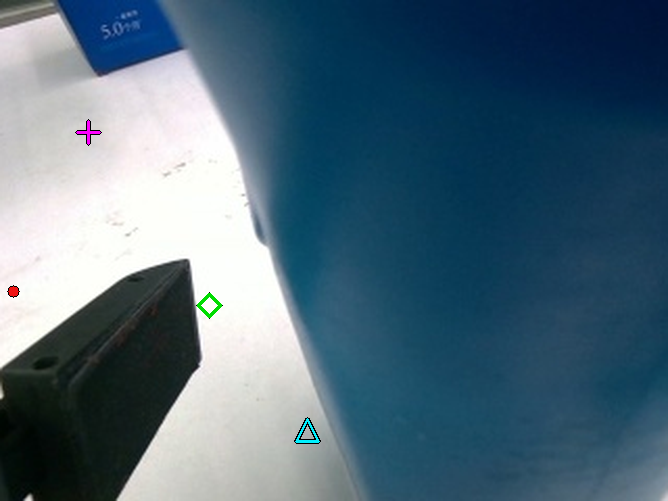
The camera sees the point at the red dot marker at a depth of 23.3 cm.
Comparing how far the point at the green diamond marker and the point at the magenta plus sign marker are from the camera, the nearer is the point at the green diamond marker.
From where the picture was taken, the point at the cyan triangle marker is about 16.3 cm away.
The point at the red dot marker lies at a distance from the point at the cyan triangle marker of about 17.0 cm.
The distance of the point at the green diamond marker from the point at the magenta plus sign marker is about 21.0 cm.
